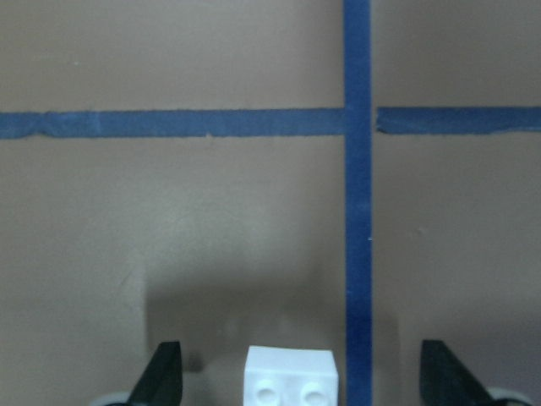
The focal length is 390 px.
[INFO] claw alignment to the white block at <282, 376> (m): 0.009 left; 0.001 down
